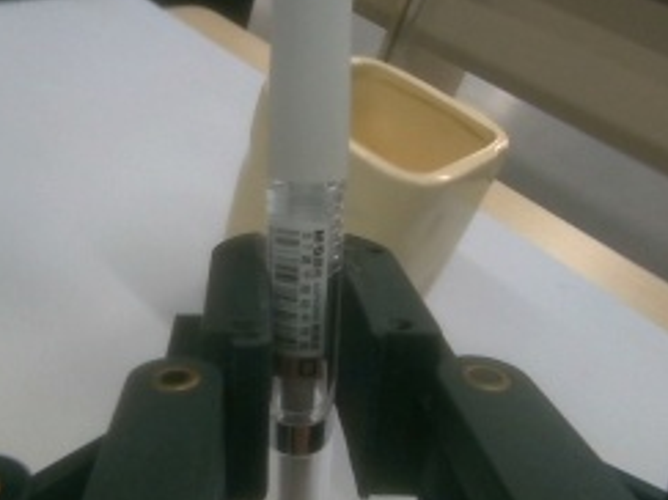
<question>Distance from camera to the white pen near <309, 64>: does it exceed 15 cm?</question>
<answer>nope</answer>
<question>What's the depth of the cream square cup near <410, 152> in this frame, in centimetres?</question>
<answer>28.3</answer>
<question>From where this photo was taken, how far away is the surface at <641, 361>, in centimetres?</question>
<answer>35.9</answer>
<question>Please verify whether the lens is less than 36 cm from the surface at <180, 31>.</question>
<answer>nope</answer>
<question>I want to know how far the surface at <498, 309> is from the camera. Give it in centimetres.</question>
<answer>35.4</answer>
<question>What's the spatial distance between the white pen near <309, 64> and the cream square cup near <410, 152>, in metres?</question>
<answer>0.212</answer>
